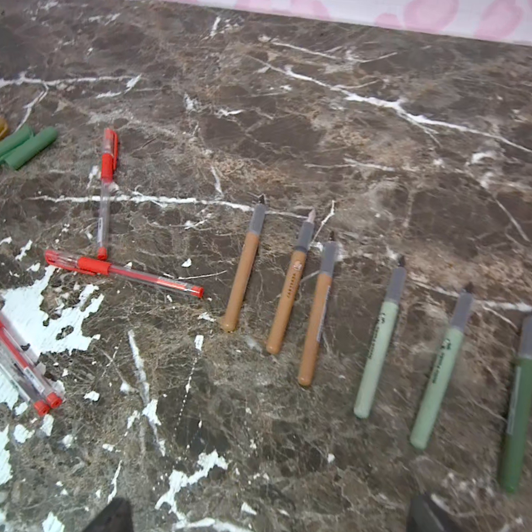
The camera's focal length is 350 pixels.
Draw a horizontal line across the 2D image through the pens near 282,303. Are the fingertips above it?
No.

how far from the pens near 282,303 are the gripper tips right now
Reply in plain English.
Around 181 mm, I'd say.

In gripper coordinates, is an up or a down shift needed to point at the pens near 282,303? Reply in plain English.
Move down.

